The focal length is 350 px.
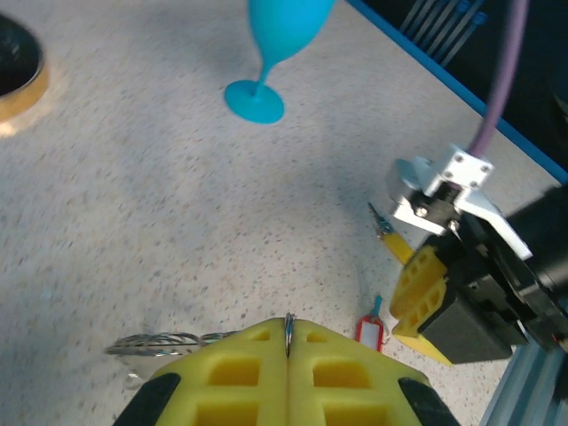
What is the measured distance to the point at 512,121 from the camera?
612mm

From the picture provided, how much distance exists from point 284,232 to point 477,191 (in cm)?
17.5

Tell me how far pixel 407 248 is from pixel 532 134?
0.428 metres

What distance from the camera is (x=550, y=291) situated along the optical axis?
188mm

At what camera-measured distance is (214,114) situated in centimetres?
38.2

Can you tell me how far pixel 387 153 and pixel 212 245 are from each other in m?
0.264

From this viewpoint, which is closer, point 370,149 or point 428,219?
point 428,219

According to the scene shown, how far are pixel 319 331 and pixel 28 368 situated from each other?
0.220 metres

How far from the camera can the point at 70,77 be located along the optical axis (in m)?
0.346

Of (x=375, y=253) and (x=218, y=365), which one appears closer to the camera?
(x=218, y=365)

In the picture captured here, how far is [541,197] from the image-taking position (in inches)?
8.20

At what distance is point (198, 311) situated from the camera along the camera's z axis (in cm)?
26.1

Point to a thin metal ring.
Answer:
(288, 325)

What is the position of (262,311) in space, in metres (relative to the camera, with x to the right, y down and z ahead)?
(-0.017, 0.080, 0.277)

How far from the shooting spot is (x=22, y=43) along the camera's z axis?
32.2cm

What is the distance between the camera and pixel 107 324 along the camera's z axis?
0.237 meters

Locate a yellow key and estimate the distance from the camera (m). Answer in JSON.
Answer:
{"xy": [397, 247], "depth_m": 0.356}

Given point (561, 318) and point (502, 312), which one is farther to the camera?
point (502, 312)

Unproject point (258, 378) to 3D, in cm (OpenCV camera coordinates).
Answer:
(-0.5, 3.2, 6.6)
